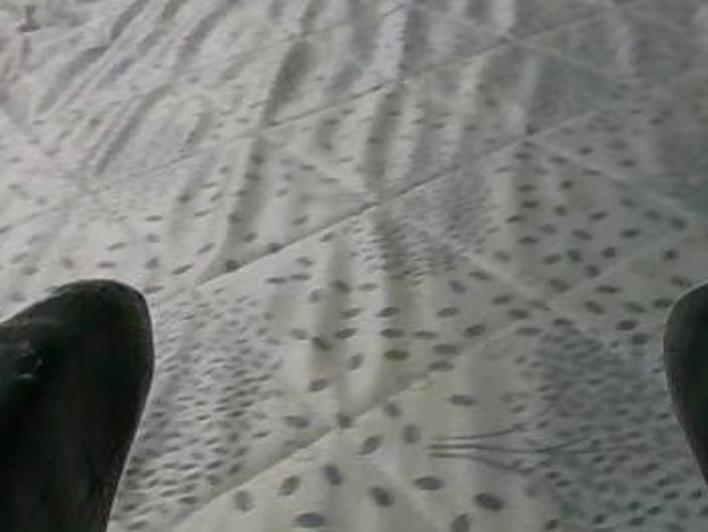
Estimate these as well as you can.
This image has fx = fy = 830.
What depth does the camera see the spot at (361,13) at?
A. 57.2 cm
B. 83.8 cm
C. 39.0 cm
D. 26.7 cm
A. 57.2 cm
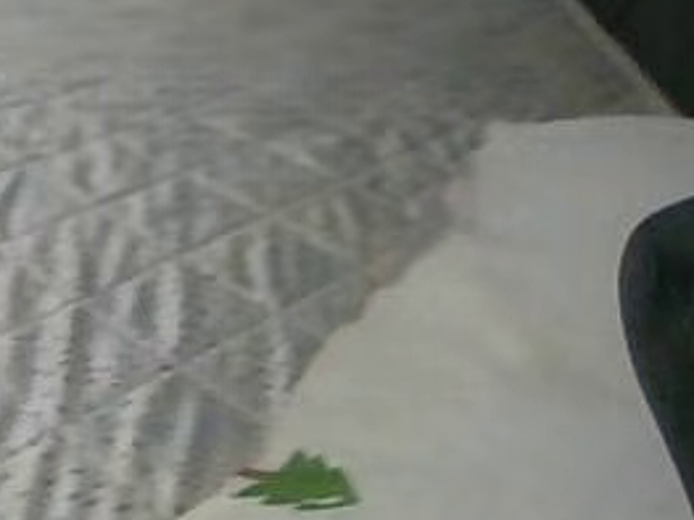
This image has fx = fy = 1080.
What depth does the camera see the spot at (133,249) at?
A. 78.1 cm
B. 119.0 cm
A. 78.1 cm
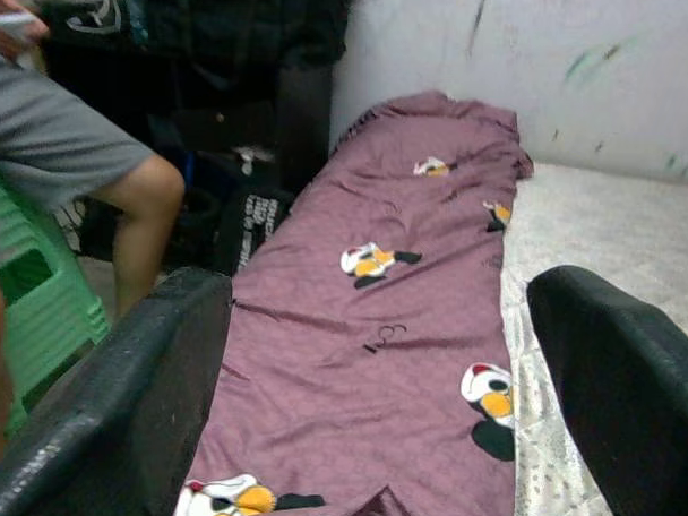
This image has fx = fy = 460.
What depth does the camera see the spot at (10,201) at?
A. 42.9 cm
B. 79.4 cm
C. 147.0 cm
B. 79.4 cm
